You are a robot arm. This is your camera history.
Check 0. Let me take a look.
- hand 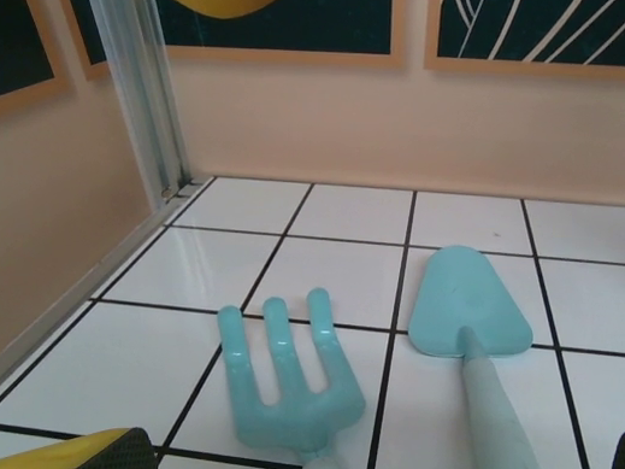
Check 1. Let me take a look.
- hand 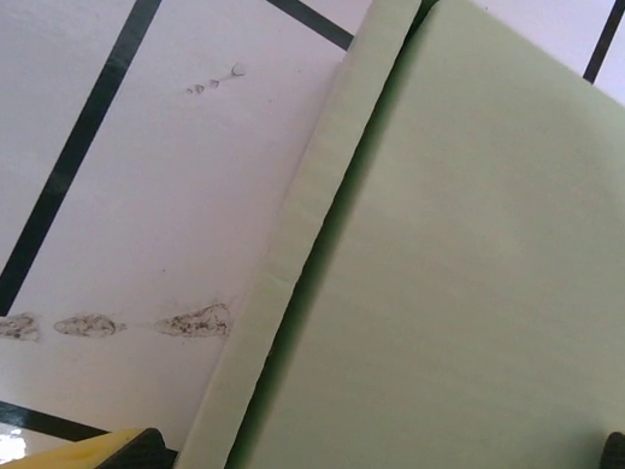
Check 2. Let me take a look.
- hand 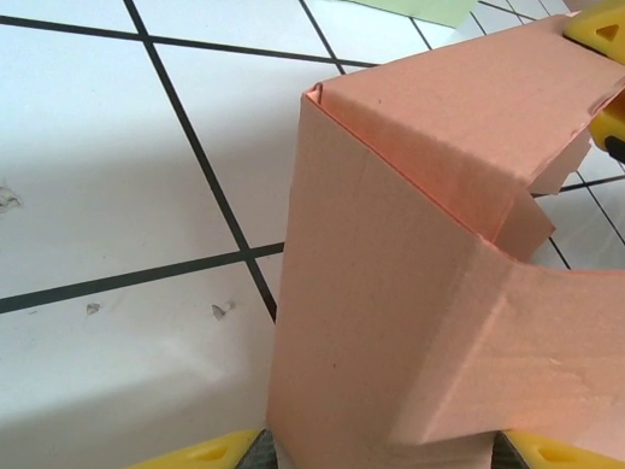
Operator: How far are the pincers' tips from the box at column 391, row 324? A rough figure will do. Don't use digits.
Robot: Three centimetres.
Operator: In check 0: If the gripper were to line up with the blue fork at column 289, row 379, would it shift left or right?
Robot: Left.
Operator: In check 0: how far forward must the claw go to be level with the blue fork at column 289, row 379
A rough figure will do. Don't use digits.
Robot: Fourteen centimetres.
